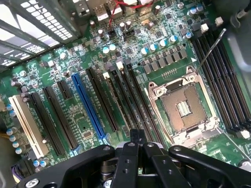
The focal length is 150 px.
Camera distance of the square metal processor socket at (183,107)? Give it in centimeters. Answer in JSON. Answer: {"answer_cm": 21.0}
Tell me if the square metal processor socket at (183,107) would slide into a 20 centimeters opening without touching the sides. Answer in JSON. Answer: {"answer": true}
